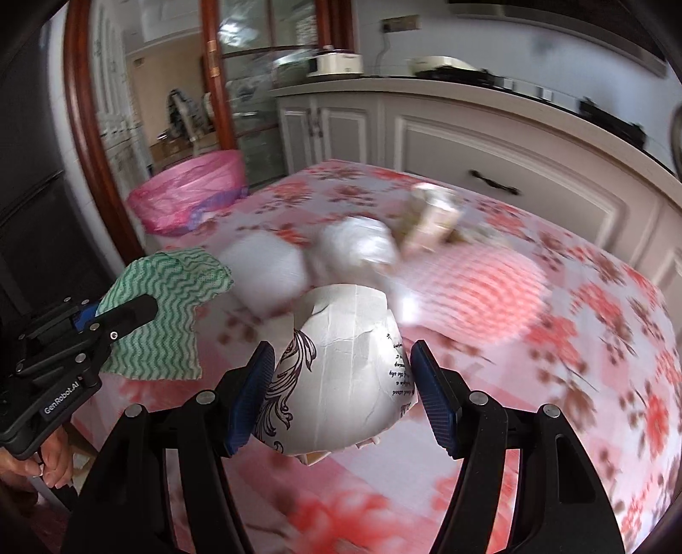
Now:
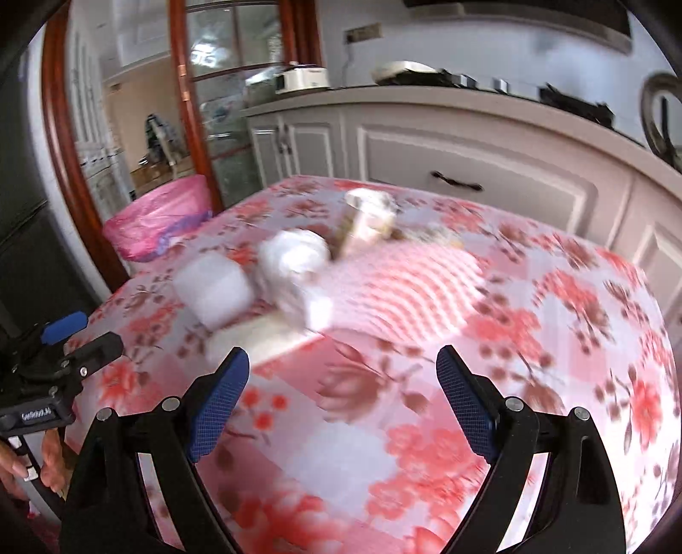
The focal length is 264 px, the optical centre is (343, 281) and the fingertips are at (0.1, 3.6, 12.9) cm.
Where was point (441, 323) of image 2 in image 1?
[508, 327]
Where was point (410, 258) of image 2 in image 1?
[489, 262]
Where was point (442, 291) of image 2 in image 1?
[513, 296]
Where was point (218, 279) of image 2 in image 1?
[270, 261]
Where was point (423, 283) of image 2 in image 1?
[498, 287]
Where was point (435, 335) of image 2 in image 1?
[500, 338]
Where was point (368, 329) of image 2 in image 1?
[438, 326]
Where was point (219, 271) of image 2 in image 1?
[273, 253]
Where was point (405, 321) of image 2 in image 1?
[476, 323]
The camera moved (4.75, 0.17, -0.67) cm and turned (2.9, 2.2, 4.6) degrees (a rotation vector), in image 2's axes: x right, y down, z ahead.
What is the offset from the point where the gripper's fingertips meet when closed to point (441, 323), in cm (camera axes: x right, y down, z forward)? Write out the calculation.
In image 1: (508, 327)
Lens distortion: too large to triangulate
Depth by eye ≈ 17.2 cm
Right of the camera ≈ 6.8 cm
Down from the camera ≈ 2.9 cm
From the fingertips = (right, down, depth) - fingertips = (6.8, 2.9, 17.2) - (0.1, 3.6, 12.9) = (6.7, -0.7, 4.3) cm
Between the fingers? no
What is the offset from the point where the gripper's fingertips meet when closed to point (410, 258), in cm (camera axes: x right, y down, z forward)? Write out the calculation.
In image 1: (489, 262)
Lens distortion: too large to triangulate
Depth by eye ≈ 16.6 cm
Right of the camera = (x - centre x) * depth / focal length = (410 - 343) * 16.6 / 264 = 4.2 cm
Down from the camera = (y - centre y) * depth / focal length = (258 - 281) * 16.6 / 264 = -1.4 cm
From the fingertips = (right, down, depth) - fingertips = (4.2, -1.4, 16.6) - (0.1, 3.6, 12.9) = (4.1, -5.0, 3.7) cm
Between the fingers? no
